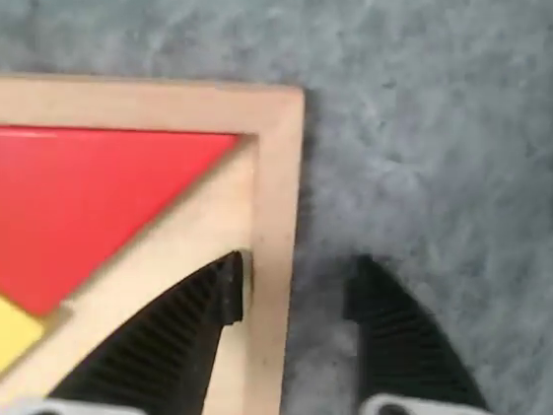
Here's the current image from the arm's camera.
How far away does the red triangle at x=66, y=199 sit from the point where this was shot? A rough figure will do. 10 centimeters
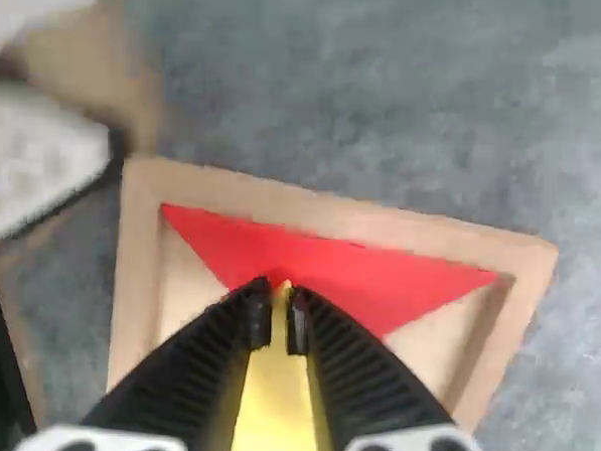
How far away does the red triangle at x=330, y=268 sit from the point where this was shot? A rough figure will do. 14 centimeters
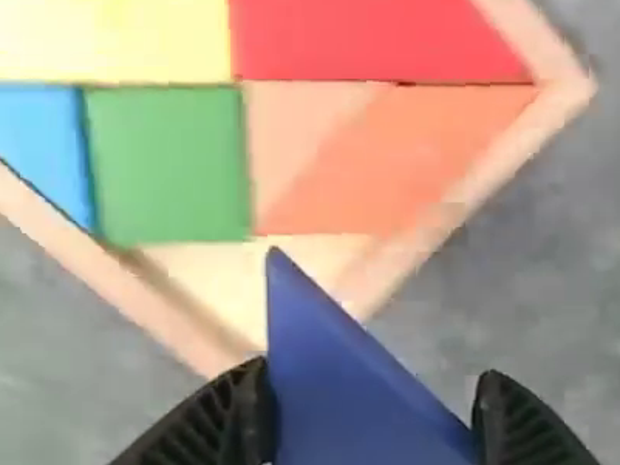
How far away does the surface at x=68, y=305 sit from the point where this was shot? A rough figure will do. 19 centimeters
